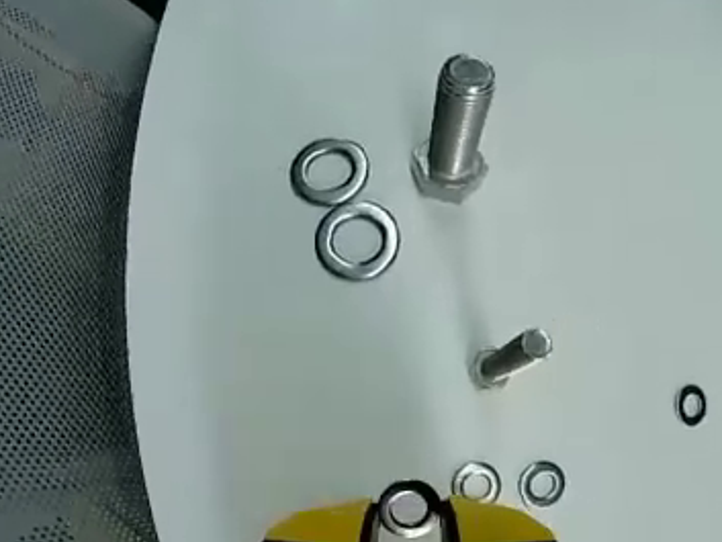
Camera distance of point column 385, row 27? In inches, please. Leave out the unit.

9.2

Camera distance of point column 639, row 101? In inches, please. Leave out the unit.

8.2

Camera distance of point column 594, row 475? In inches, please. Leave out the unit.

5.7

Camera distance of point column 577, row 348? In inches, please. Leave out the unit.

6.5

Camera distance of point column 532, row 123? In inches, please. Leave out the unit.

8.0

